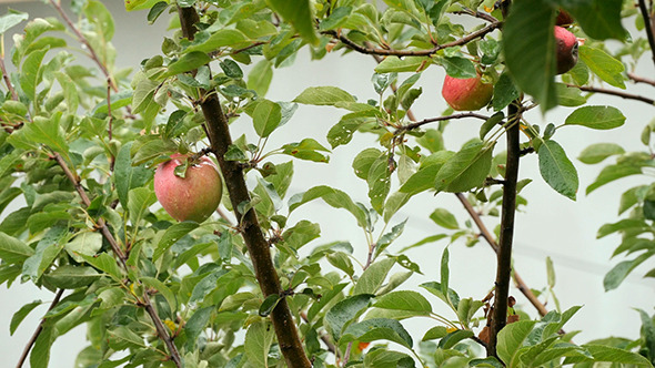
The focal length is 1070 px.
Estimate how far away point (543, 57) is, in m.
0.635
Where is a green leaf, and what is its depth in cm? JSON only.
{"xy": [331, 200], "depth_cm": 116.8}
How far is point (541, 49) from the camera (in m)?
0.636
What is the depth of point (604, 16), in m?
0.658
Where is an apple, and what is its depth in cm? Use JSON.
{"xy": [189, 188], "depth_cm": 106.8}
